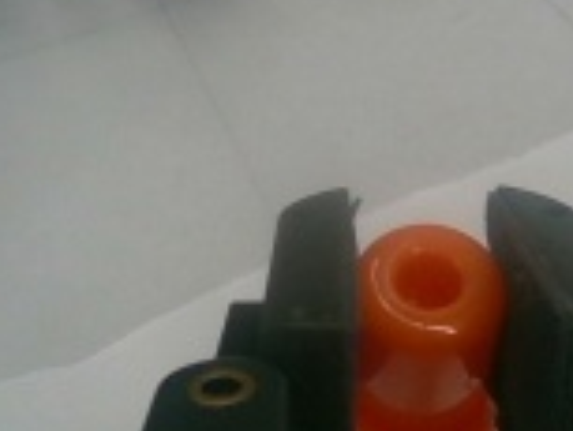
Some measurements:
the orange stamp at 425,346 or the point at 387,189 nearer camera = the orange stamp at 425,346
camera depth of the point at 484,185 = 17.3 centimeters
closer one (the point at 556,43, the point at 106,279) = the point at 106,279
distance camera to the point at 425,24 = 21.1 centimeters
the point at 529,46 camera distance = 20.1 centimeters
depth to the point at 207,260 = 17.2 centimeters
